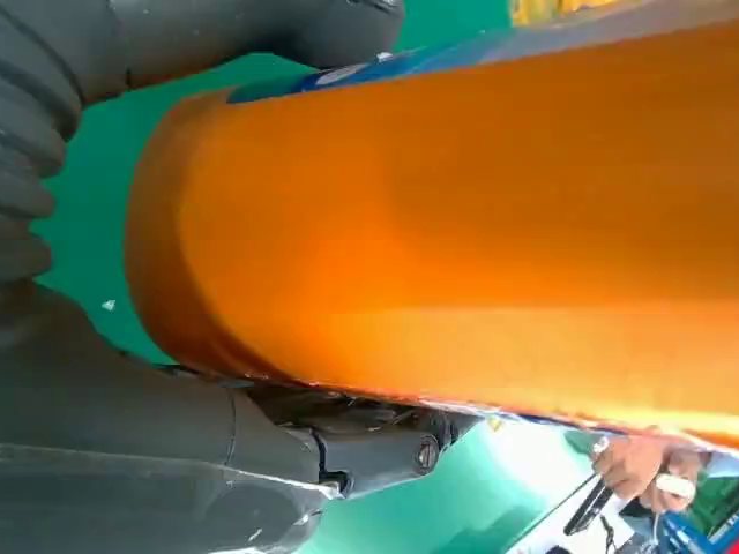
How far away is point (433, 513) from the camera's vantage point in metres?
0.523

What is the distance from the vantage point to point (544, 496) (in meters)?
0.666

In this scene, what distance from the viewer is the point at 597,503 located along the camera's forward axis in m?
0.805

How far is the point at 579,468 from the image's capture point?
668 mm

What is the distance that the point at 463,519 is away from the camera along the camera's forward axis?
0.574 metres

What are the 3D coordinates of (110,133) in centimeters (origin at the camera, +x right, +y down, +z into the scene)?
(-9.8, -5.5, 19.3)

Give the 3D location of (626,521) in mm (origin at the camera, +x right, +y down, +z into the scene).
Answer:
(526, 500, 985)

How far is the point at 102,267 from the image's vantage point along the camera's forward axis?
21.9 centimetres

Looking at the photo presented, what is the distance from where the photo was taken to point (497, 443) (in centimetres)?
50.0

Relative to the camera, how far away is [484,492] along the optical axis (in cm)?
55.6

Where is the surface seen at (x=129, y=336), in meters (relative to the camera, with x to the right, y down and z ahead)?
(-0.114, 0.028, 0.243)

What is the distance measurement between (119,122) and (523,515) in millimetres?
685

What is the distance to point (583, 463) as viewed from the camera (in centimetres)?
67.1
